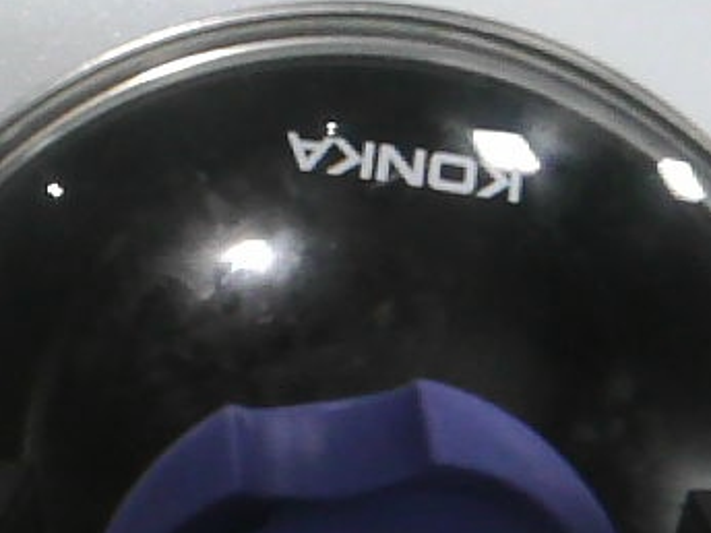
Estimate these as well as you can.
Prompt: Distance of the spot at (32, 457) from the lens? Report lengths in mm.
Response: 160 millimetres

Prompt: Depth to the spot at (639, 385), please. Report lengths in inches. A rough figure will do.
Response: 6 inches

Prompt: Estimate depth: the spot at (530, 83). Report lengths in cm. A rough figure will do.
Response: 17 centimetres

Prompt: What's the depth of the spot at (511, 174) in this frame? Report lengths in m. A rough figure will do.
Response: 0.17 metres

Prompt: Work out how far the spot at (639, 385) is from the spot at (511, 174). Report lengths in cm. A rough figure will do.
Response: 4 centimetres

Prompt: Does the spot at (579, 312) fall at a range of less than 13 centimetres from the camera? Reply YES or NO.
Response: NO

